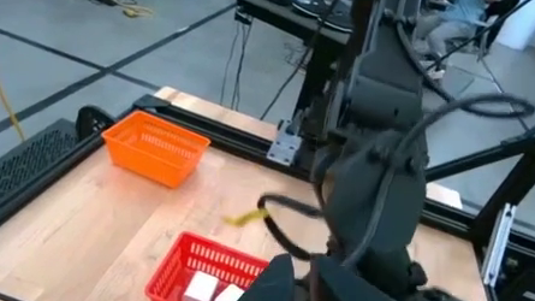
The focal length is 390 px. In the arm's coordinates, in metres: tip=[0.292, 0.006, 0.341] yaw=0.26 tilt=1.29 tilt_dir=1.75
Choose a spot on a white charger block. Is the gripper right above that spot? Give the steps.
White charger block: at (202, 288)
Going straight down, the gripper lands: below the picture
Offset right in the picture ≈ -0.001 m
Offset up in the picture ≈ 0.250 m
Picture right, in the arm's axes = (cos(yaw), sin(yaw)) = (cos(0.26), sin(0.26)) = (0.966, 0.257)
Picture up, in the arm's axes = (-sin(yaw), cos(yaw)) = (-0.257, 0.966)
Move = offset right × picture right + offset up × picture up = -0.001 × (0.966, 0.257) + 0.250 × (-0.257, 0.966) = (-0.065, 0.241) m
Target = tip + move = (0.292, 0.006) + (-0.065, 0.241) = (0.227, 0.247) m
Length of the move = √((-0.065)² + 0.241²) = 0.250 m
Lined up (within 0.02 m)? 0.250 ≥ 0.02, so no
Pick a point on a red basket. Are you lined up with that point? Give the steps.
Red basket: at (196, 254)
Going straight down, the gripper lands: below the picture
Offset right in the picture ≈ -0.017 m
Offset up in the picture ≈ 0.298 m
Picture right, in the arm's axes = (cos(yaw), sin(yaw)) = (cos(0.26), sin(0.26)) = (0.966, 0.257)
Picture up, in the arm's axes = (-sin(yaw), cos(yaw)) = (-0.257, 0.966)
Move = offset right × picture right + offset up × picture up = -0.017 × (0.966, 0.257) + 0.298 × (-0.257, 0.966) = (-0.093, 0.283) m
Target = tip + move = (0.292, 0.006) + (-0.093, 0.283) = (0.199, 0.289) m
Length of the move = √((-0.093)² + 0.283²) = 0.298 m
Lined up (within 0.02 m)? 0.298 ≥ 0.02, so no
